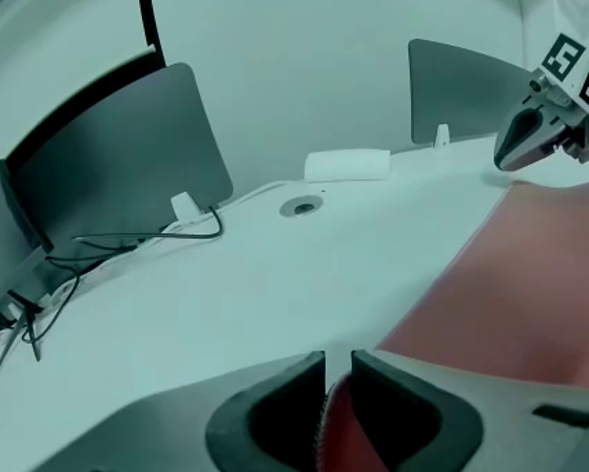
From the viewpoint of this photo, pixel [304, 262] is 8 inches away.
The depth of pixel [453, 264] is 6 inches.
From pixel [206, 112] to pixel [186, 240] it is 8 inches.
